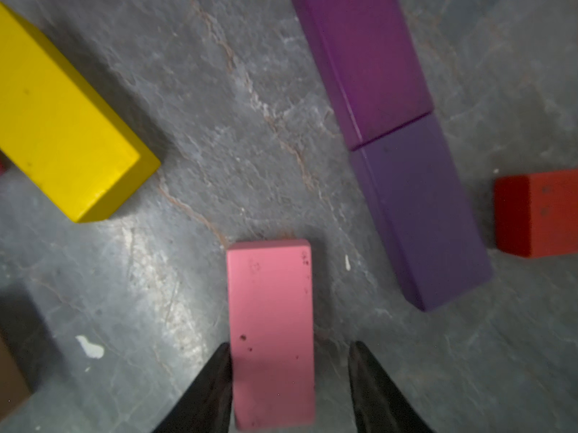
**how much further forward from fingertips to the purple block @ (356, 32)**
3 cm

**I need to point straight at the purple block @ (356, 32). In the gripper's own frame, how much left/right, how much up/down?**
Right 2 cm, up 10 cm

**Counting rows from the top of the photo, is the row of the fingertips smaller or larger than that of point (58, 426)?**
Smaller

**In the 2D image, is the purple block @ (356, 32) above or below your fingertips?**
Above

